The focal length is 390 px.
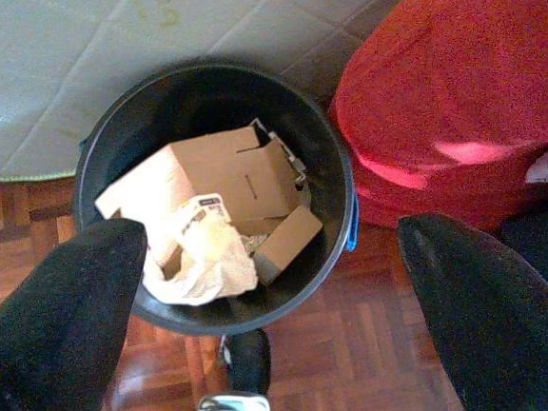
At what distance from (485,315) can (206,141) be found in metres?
0.463

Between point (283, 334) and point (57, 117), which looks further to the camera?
point (283, 334)

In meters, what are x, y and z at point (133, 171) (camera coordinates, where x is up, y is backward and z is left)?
(0.042, -0.482, 0.177)

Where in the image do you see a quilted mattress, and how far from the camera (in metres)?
[66,63], 0.383 metres

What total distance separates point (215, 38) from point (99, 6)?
0.386 feet

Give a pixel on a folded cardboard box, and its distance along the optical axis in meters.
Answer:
(219,175), 0.531 meters

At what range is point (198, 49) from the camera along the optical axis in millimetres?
413

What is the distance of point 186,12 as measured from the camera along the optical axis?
35.3 cm

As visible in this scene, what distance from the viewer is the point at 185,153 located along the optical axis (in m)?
0.523

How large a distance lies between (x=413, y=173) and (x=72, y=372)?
428mm

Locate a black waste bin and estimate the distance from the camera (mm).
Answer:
[328, 156], 452 mm

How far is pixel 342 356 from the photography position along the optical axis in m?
0.670

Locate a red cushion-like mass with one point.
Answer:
(445, 89)

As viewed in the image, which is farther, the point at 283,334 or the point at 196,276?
the point at 283,334

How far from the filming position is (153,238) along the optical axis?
51.3cm

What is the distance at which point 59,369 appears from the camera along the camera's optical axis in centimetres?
6.0

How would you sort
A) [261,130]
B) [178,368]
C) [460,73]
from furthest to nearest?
1. [178,368]
2. [261,130]
3. [460,73]

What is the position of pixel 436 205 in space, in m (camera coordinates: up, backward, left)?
(0.000, -0.531, -0.221)

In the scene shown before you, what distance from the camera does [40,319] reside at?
6.0cm

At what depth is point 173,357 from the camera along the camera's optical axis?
26.26 inches

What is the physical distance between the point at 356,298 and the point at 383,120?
0.424m
